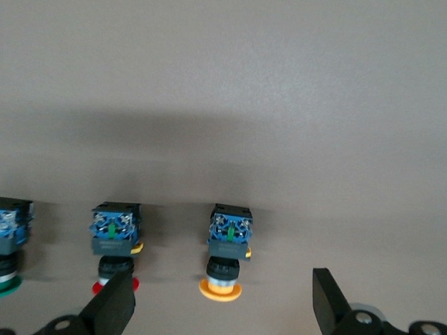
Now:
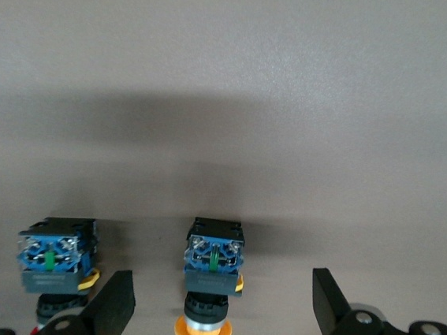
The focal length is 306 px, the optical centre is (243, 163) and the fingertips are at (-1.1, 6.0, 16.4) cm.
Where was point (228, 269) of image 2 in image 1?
[241, 240]
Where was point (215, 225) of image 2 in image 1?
[231, 209]
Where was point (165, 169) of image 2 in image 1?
[191, 167]
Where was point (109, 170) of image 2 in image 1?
[152, 166]
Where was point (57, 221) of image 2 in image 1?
[114, 204]
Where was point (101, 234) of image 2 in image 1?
[144, 215]
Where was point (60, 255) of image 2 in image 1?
[119, 227]
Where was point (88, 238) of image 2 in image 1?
[136, 217]
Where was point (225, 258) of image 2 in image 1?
[239, 232]
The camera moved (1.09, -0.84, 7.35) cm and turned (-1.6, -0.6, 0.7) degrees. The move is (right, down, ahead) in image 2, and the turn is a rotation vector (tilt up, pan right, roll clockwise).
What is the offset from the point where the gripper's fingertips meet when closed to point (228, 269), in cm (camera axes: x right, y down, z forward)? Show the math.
In image 1: (241, 240)
Lens distortion: small
With the camera's turn undone = (241, 240) rotated by (1.6, 0.6, -0.7) degrees = (245, 231)
Disparity in y = 231 - 269 = -38 px
Pixels from centre = 231 - 163 = 68 px
Depth = (focal length × move down - pixels from centre × move ahead) / disparity = (306 × (-0.84) - 68 × 7.35) / (-38) = (-257.04 - 499.8) / (-38) = -756.84 / (-38) = 19.9 cm
Right of the camera = (x - centre x) × depth / focal length = (228 - 243) × 19.9 / 306 = -1.0 cm
Down from the camera = (y - centre y) × depth / focal length = (269 - 163) × 19.9 / 306 = 6.9 cm
From the fingertips = (right, down, depth) - fingertips = (-1.0, 6.9, 19.9) - (-1.1, 6.0, 16.4) = (0.1, 0.9, 3.5) cm
Between the fingers? no
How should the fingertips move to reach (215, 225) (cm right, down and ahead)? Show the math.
In image 1: (231, 209)
Lens distortion: small
With the camera's turn undone = (231, 209) rotated by (1.6, 0.6, -0.7) degrees = (235, 200)
Disparity in y = 200 - 225 = -25 px
Pixels from centre = 200 - 163 = 37 px
Depth = (focal length × move down - pixels from centre × move ahead) / disparity = (306 × (-0.84) - 37 × 7.35) / (-25) = (-257.04 - 271.95) / (-25) = -528.99 / (-25) = 21.2 cm
Right of the camera = (x - centre x) × depth / focal length = (215 - 243) × 21.2 / 306 = -1.9 cm
Down from the camera = (y - centre y) × depth / focal length = (225 - 163) × 21.2 / 306 = 4.3 cm
From the fingertips = (right, down, depth) - fingertips = (-1.9, 4.3, 21.2) - (-1.1, 6.0, 16.4) = (-0.8, -1.7, 4.8) cm
Between the fingers? no
